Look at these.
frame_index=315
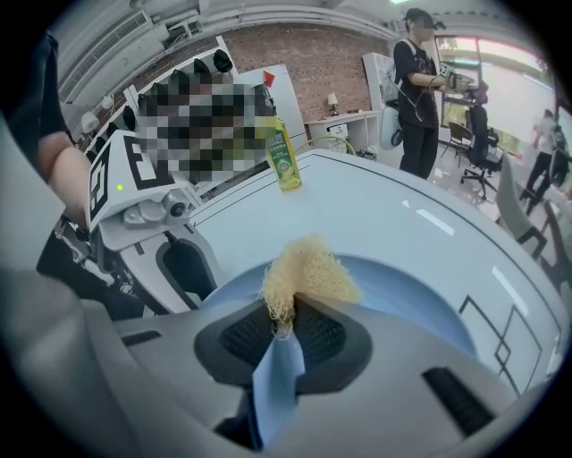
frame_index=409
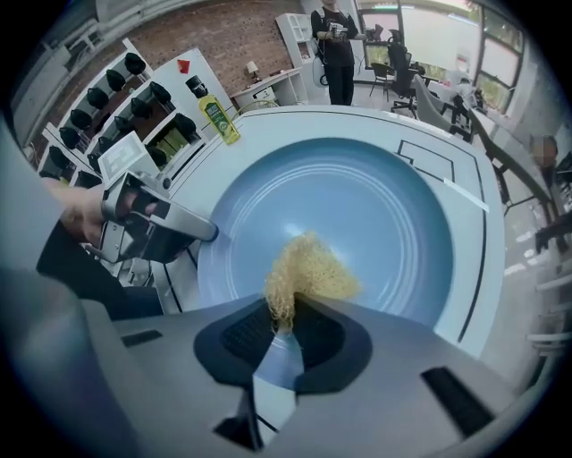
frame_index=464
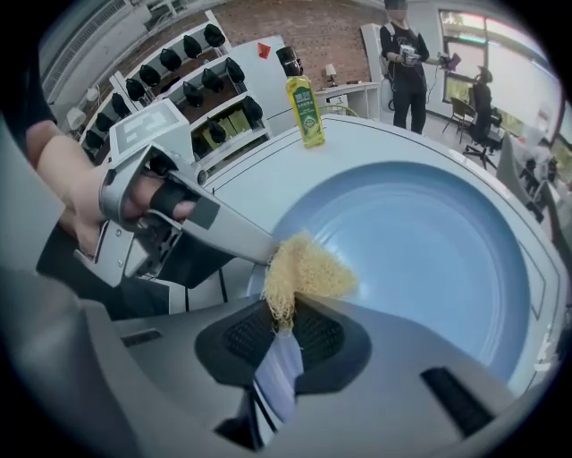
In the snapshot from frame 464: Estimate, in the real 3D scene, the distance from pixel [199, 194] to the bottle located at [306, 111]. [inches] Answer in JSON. {"answer_in": 10.4}
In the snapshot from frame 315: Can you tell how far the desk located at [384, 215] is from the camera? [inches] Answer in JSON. {"answer_in": 6.6}
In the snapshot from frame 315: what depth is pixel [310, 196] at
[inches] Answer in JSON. {"answer_in": 10.0}
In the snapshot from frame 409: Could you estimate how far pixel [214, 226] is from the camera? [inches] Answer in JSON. {"answer_in": 5.9}
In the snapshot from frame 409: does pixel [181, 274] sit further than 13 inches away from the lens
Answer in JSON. {"answer": false}
